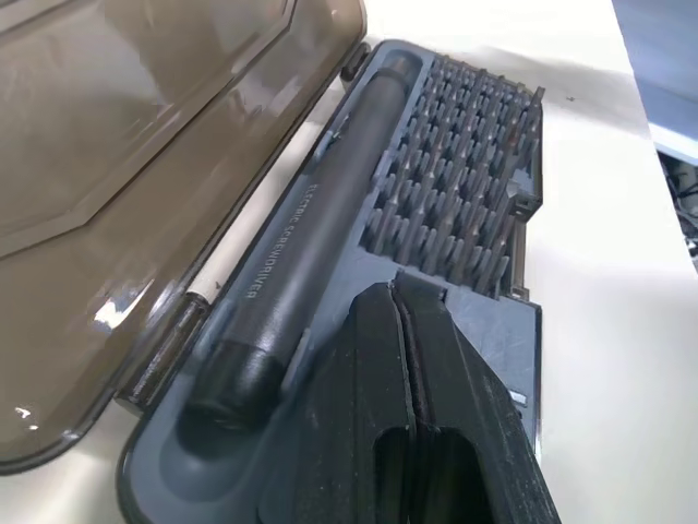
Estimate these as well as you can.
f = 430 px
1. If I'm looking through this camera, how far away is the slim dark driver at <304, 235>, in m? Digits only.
0.108
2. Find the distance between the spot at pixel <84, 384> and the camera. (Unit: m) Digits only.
0.086
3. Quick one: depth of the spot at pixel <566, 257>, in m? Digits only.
0.140
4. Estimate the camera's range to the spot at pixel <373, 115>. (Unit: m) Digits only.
0.141
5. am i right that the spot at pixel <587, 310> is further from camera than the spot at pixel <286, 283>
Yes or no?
Yes.
